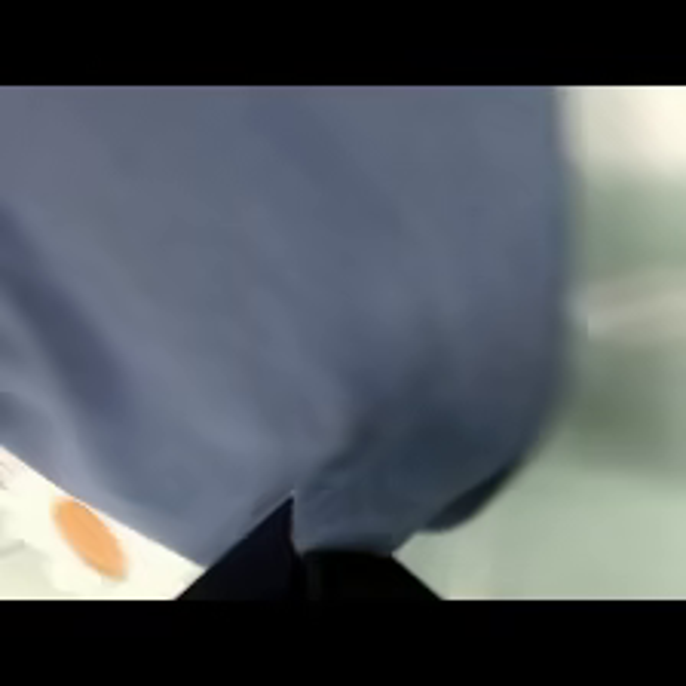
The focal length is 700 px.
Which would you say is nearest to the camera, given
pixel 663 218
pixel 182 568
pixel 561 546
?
pixel 663 218

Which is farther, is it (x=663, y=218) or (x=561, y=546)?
(x=561, y=546)

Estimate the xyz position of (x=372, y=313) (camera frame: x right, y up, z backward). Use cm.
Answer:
(1.7, 1.5, -15.7)

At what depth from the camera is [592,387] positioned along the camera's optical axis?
0.137 m

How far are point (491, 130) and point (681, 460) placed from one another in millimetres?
72

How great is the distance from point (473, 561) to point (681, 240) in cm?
9.9

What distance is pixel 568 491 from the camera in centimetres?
15.3

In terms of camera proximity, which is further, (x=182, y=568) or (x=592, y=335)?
(x=182, y=568)

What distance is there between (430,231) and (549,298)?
0.026 metres

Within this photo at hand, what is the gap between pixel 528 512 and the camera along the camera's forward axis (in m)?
0.163

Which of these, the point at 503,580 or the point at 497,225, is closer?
the point at 497,225

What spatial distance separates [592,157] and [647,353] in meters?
0.037

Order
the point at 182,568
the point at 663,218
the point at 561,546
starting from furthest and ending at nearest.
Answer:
1. the point at 182,568
2. the point at 561,546
3. the point at 663,218

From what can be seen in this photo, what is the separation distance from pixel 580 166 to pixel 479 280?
29 mm

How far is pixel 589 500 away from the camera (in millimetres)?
152

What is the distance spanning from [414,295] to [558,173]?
0.039m

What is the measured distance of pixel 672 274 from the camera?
4.62 inches

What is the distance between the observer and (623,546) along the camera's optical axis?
0.154 meters

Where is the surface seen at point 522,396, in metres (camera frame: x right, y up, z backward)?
(0.047, -0.003, -0.148)

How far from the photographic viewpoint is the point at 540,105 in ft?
0.379

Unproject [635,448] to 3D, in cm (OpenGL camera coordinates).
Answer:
(6.7, -1.3, -13.9)

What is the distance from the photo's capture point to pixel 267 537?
163 millimetres

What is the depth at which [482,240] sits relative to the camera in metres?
0.134
